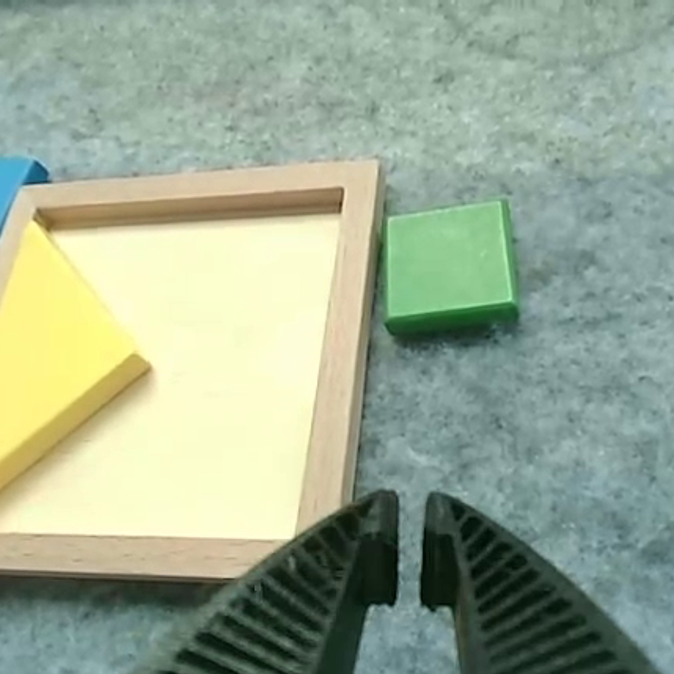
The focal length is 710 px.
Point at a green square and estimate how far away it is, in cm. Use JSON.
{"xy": [450, 258], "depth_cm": 18.7}
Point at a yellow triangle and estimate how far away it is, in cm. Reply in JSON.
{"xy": [58, 357], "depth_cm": 19.4}
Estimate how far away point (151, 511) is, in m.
0.180
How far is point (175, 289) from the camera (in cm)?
20.8
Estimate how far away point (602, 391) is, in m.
0.174
